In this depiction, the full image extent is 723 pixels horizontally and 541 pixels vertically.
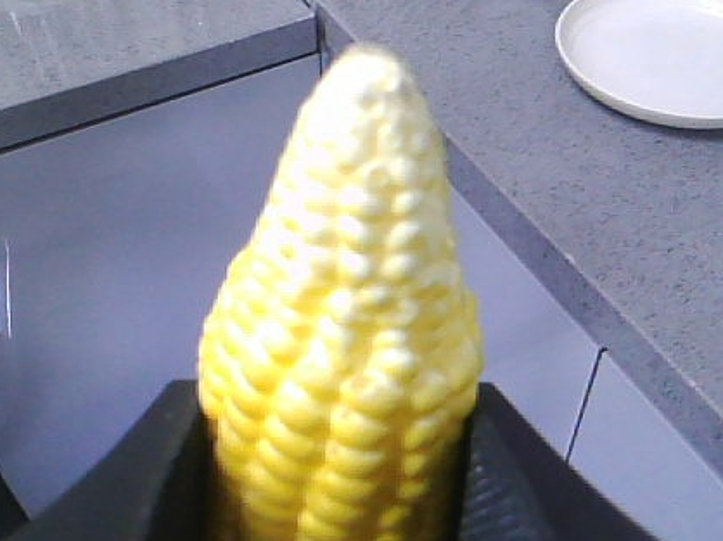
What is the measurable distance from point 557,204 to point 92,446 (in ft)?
2.419

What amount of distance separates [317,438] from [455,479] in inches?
0.82

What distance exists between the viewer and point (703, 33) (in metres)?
0.753

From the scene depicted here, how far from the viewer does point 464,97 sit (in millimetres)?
709

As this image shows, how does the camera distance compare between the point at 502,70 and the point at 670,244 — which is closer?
the point at 670,244

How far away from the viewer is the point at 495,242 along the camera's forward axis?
0.673 m

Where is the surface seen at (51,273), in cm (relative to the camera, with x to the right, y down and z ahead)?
(-31.5, 0.4, 86.2)

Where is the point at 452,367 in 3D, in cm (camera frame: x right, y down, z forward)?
(1.1, 1.2, 10.4)

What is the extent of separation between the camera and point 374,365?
0.099m

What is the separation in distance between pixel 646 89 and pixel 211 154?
1.375 feet

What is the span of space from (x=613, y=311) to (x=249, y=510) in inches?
19.43

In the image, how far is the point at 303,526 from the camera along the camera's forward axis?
107 mm

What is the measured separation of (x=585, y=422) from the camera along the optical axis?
660 mm

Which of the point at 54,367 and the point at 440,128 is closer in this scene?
the point at 440,128

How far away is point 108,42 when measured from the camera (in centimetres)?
77.5

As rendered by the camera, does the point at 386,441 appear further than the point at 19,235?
No

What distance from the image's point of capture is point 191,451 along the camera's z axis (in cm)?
10.0
